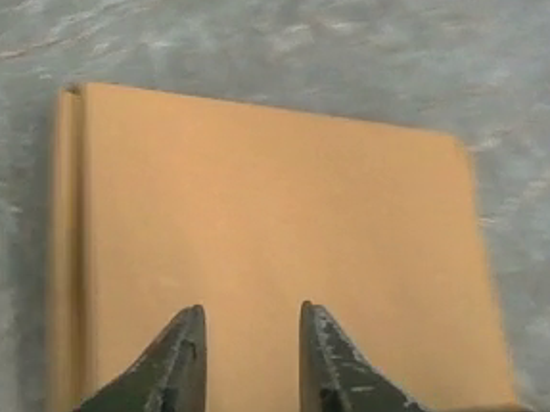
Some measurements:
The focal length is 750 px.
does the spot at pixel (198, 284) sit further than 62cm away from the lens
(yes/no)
no

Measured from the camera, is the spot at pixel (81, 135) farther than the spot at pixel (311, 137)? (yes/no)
no

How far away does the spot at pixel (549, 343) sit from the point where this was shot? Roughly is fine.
about 43cm

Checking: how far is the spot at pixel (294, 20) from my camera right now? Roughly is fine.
about 38cm

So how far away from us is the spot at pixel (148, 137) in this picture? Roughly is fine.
about 29cm

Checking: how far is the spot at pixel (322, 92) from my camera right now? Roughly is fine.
about 38cm

